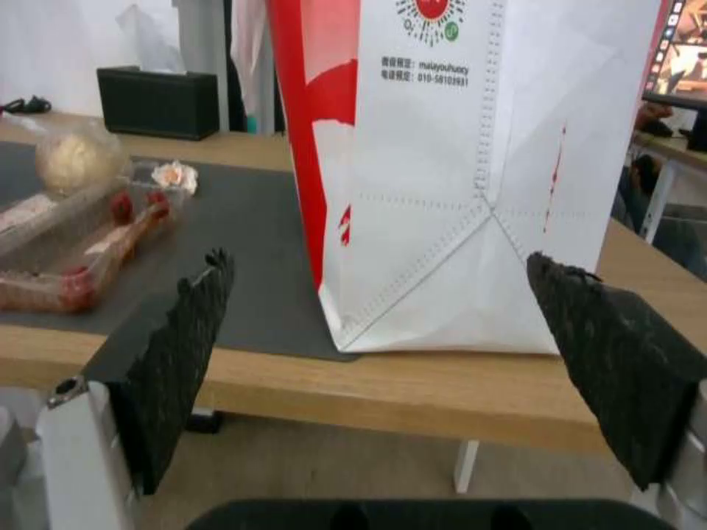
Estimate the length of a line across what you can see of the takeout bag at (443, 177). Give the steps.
True size ≈ 24.1 cm
Opposite edges: (295, 177), (618, 177)
Apparent size = 618 − 295 = 323 px
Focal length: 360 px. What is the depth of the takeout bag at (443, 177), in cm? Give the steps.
Distance from the camera = focal length × true size ÷ apparent size = 360 × 24.1 ÷ 323 = 26.9 cm
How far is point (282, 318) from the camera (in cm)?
31.5
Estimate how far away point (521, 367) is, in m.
0.29
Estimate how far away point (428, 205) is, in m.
0.25
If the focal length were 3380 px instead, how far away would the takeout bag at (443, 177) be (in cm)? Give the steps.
Distance from the camera = focal length × true size ÷ apparent size = 3380 × 24.1 ÷ 323 = 252.2 cm
